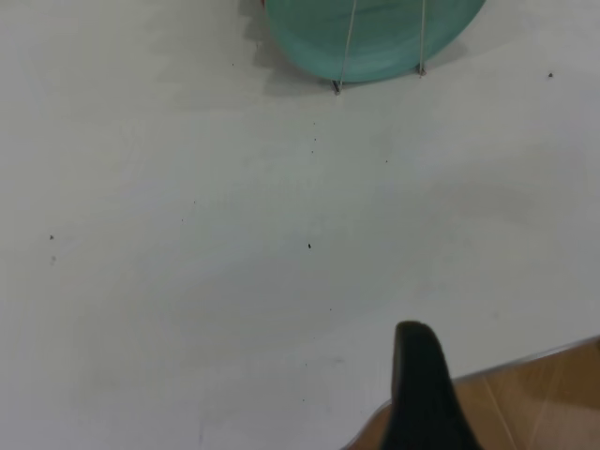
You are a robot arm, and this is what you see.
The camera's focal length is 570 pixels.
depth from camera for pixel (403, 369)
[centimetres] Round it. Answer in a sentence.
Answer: Along the camera's viewing axis, pixel (403, 369) is 10 centimetres out.
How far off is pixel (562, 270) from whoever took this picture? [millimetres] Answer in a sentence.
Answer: Seen from the camera, pixel (562, 270) lies at a depth of 420 millimetres.
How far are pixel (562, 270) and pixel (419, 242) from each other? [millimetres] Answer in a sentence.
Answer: The estimated distance from pixel (419, 242) to pixel (562, 270) is 103 millimetres.
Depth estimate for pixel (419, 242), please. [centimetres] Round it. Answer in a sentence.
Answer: Measured from the camera, pixel (419, 242) is 43 centimetres away.
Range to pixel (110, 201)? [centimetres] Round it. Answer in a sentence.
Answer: Relative to the camera, pixel (110, 201) sits at a depth of 46 centimetres.
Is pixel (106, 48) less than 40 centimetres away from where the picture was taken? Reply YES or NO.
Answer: NO.
